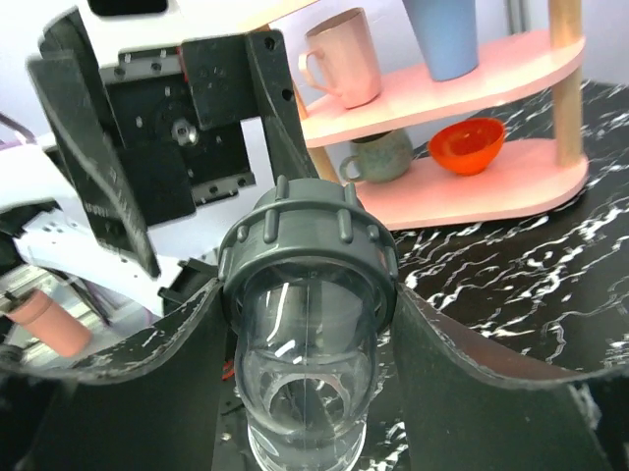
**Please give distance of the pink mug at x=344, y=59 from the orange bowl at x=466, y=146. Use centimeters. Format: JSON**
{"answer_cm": 24}

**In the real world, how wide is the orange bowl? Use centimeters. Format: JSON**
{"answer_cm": 10}

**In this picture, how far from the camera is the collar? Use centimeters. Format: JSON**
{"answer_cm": 11}

